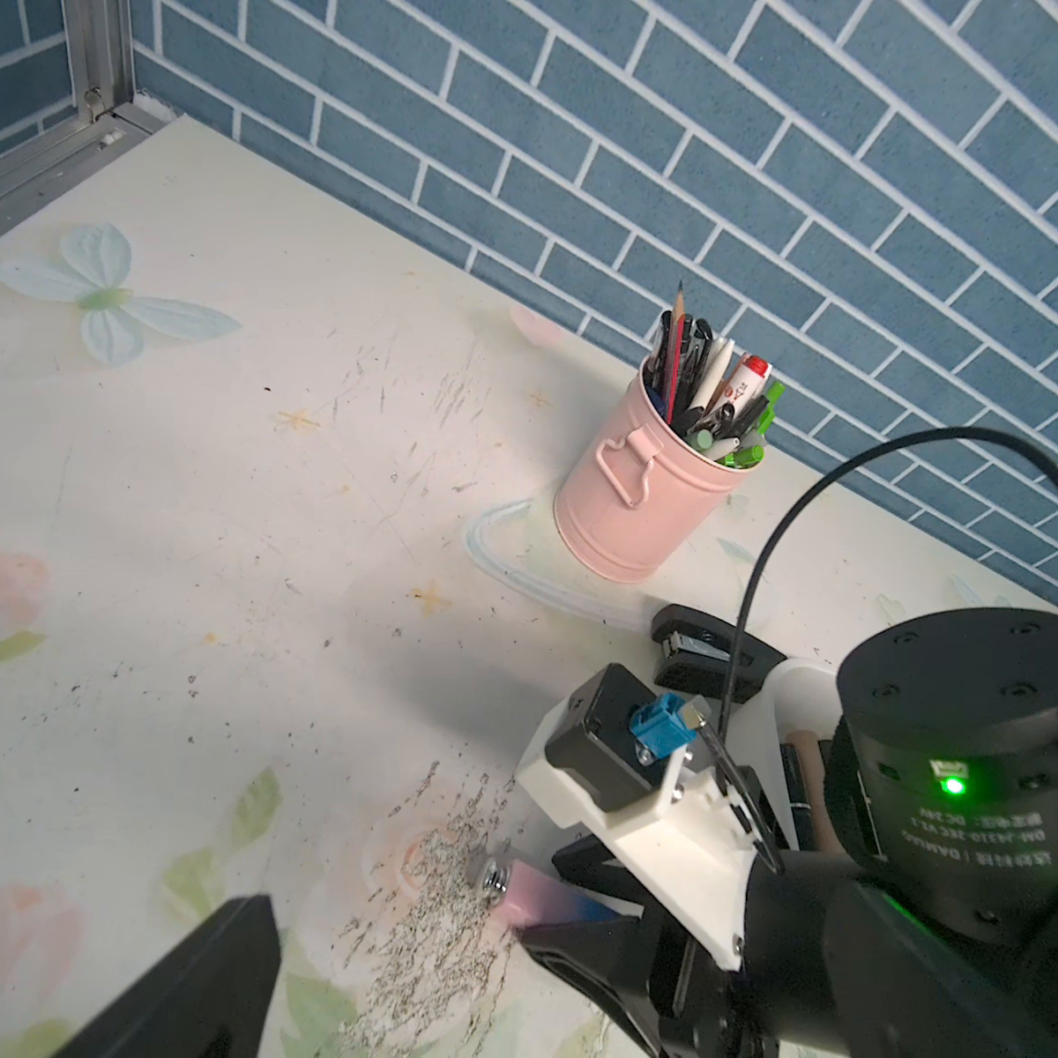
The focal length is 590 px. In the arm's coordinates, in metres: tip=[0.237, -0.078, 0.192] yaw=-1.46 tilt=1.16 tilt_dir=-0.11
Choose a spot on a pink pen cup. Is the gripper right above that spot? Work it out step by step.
Pink pen cup: pixel (642, 490)
Going straight down, the gripper lands at: (325, 983)
Gap right in the picture ≈ 0.121 m
Gap up in the picture ≈ 0.231 m
Picture right, in the arm's axes = (cos(yaw), sin(yaw)) = (cos(-1.46), sin(-1.46)) = (0.111, -0.994)
Picture up, in the arm's axes = (-sin(yaw), cos(yaw)) = (0.994, 0.111)
Move = gap right × picture right + gap up × picture up = 0.121 × (0.111, -0.994) + 0.231 × (0.994, 0.111) = (0.243, -0.095) m
New position = tip + move = (0.237, -0.078) + (0.243, -0.095) = (0.480, -0.173) m
Distance to move = √(0.243² + (-0.095)²) = 0.261 m
Lined up (within 0.02 m)? 0.261 ≥ 0.02, so no
